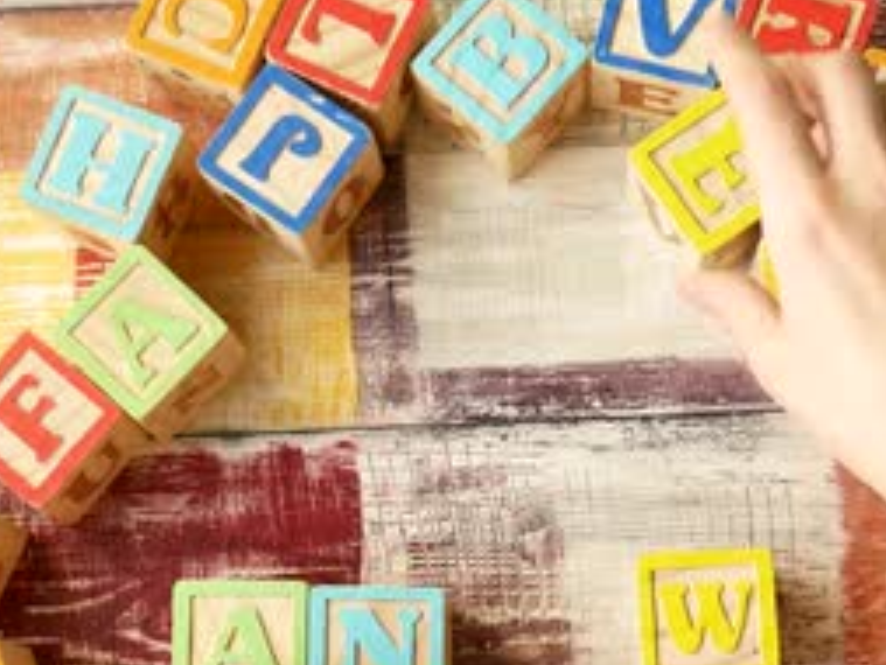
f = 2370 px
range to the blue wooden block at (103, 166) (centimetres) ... 70.0
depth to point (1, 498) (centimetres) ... 71.8
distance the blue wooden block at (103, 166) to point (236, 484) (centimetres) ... 10.2
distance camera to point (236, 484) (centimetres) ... 71.5
